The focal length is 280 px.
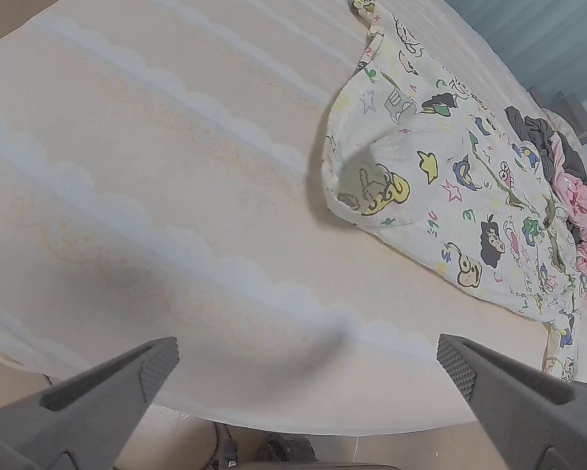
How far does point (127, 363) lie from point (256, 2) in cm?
29.0

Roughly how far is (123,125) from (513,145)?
529 mm

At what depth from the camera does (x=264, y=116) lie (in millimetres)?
163

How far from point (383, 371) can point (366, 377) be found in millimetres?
13

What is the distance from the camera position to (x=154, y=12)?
0.148m

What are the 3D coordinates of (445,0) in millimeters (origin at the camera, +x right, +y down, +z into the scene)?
(810, -1231, 1026)

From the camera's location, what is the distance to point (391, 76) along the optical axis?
25.6cm

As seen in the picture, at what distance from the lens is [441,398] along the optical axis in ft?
0.554

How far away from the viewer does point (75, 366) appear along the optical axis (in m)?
0.092

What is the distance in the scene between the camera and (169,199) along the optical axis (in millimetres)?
120

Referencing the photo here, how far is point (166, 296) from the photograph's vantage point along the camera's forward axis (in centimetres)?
11.0

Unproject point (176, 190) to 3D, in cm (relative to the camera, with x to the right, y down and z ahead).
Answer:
(-5.5, -2.0, 12.3)

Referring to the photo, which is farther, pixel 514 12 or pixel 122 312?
pixel 514 12

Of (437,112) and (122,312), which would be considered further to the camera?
(437,112)

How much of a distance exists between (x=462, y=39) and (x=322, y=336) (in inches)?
34.83

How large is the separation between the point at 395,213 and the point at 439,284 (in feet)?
0.273

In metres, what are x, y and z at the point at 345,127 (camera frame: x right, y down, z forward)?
(0.038, -0.079, 0.192)

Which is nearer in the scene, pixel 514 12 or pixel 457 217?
pixel 457 217

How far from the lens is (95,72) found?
0.117 metres

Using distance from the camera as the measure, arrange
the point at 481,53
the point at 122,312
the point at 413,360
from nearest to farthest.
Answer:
the point at 122,312 → the point at 413,360 → the point at 481,53

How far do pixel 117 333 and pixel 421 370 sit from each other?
0.555 ft

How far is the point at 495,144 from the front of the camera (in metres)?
0.337

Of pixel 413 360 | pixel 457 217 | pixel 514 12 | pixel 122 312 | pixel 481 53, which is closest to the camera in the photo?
pixel 122 312
